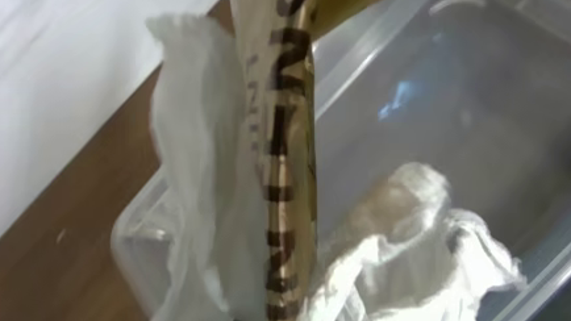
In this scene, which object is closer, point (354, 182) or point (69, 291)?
point (354, 182)

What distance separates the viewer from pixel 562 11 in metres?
0.301

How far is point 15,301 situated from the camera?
400 mm

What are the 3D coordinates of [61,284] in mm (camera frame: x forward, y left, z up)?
(389, 205, -114)

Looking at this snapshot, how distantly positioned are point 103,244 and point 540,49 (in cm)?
38.8

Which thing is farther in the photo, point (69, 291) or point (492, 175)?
point (69, 291)

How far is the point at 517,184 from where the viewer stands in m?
0.289

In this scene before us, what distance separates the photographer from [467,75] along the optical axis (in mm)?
316

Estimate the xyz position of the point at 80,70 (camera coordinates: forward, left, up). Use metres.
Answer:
(0.354, 0.173, 0.076)

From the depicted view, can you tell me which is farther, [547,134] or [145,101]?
[145,101]

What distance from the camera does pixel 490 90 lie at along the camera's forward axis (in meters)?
0.308

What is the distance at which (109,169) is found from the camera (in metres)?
0.398

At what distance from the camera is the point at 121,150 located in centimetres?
39.8

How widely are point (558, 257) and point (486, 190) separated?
2.30 inches

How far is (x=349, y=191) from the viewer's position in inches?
12.68

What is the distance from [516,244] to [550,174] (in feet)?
0.171

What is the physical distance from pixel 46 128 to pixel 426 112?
0.323 meters

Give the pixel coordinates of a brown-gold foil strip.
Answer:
(290, 109)
